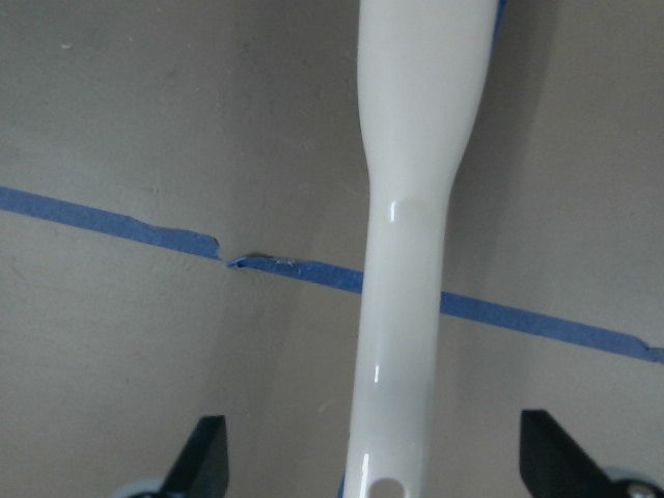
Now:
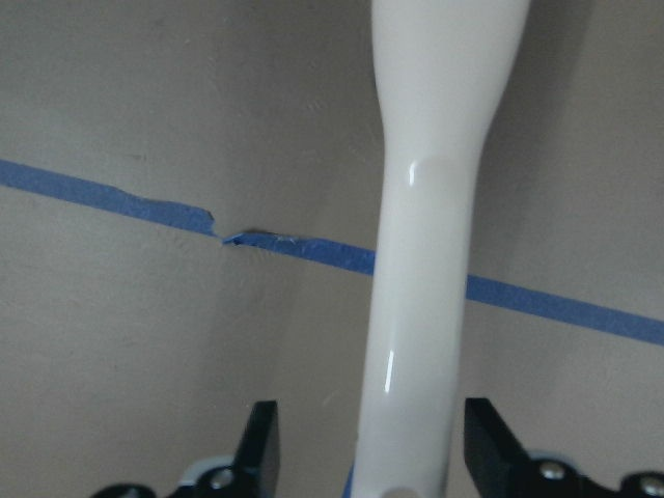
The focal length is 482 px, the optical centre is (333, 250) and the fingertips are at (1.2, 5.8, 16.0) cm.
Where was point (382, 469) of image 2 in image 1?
[371, 462]
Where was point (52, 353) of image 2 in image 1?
[68, 367]
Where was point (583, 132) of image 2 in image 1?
[544, 167]
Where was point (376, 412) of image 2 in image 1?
[365, 412]
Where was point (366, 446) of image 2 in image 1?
[357, 443]
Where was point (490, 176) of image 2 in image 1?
[464, 206]
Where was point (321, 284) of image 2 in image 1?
[316, 302]
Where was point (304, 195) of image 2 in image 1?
[300, 223]
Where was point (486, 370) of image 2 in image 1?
[468, 379]
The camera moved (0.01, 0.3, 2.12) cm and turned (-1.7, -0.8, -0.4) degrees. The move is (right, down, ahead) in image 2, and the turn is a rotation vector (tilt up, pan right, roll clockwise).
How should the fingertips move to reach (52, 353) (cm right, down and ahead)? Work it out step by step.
Same point in image 1: (68, 367)
Lens distortion: small
With the camera's turn undone = (68, 367) rotated by (1.7, 0.8, 0.4) degrees = (78, 349)
Disparity in x = 78 - 52 = 26 px
Pixels from centre = 78 - 333 = -255 px
Depth = (focal length * move right - pixels from centre * move ahead) / disparity = (482 * 0.01 - (-255) * 2.12) / 26 = (4.82 - (-540.6)) / 26 = 545.42 / 26 = 21.0 cm
Right of the camera = (x - centre x) * depth / focal length = (52 - 333) * 21.0 / 482 = -12.2 cm
Down from the camera = (y - centre y) * depth / focal length = (353 - 250) * 21.0 / 482 = 4.5 cm
From the fingertips = (right, down, depth) - fingertips = (-12.2, 4.5, 21.0) - (1.2, 5.8, 16.0) = (-13.4, -1.3, 5.0) cm
Would the fingertips close on that exact spot? no
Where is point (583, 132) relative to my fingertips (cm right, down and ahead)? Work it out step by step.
Same point in image 1: (544, 167)
Lens distortion: small
With the camera's turn undone = (544, 167) rotated by (1.7, 0.8, 0.4) degrees = (554, 153)
Disparity in x = 554 - 583 = -29 px
Pixels from centre = 554 - 333 = 221 px
Depth = (focal length * move right - pixels from centre * move ahead) / disparity = (482 * 0.01 - 221 * 2.12) / (-29) = (4.82 - 468.52) / (-29) = -463.7 / (-29) = 16.0 cm
Right of the camera = (x - centre x) * depth / focal length = (583 - 333) * 16.0 / 482 = 8.3 cm
Down from the camera = (y - centre y) * depth / focal length = (132 - 250) * 16.0 / 482 = -3.9 cm
From the fingertips = (right, down, depth) - fingertips = (8.3, -3.9, 16.0) - (1.2, 5.8, 16.0) = (7.1, -9.7, 0.0) cm
Would the fingertips close on that exact spot? no
